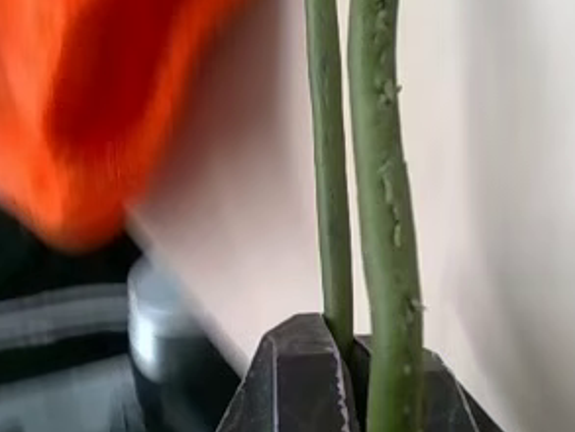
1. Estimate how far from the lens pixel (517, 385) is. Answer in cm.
11.2 cm
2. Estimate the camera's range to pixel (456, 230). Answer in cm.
12.2 cm
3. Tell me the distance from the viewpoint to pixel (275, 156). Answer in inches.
6.2 in
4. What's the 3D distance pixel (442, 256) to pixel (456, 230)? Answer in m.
0.005 m
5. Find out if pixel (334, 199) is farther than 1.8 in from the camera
yes
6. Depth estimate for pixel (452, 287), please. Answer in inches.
4.8 in
